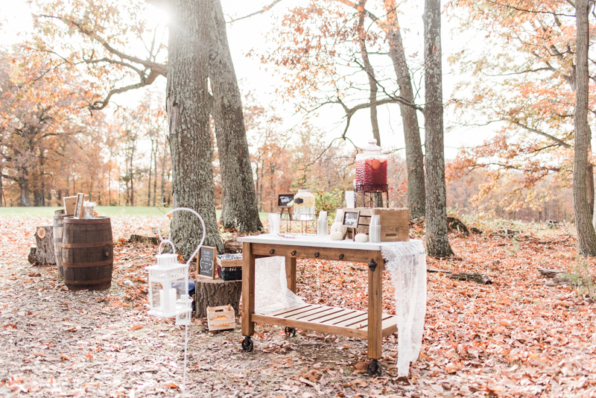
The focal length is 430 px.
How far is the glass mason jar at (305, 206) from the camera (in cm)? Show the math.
Endpoints: (304, 189), (304, 220)
True span ≈ 29.3 cm
Span in the image = 220 − 189 = 31 px
Distance = focal length × true span / span in the image = 430 × 29.3 / 31 = 406.4 cm
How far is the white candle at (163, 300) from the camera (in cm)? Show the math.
Endpoints: (162, 289), (162, 310)
True span ≈ 13.7 cm
Span in the image = 310 − 289 = 21 px
Distance = focal length × true span / span in the image = 430 × 13.7 / 21 = 280.5 cm
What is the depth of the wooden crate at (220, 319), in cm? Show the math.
Endpoints: (207, 317), (234, 317)
True span ≈ 29.2 cm
Span in the image = 234 − 207 = 27 px
Distance = focal length × true span / span in the image = 430 × 29.2 / 27 = 465.0 cm
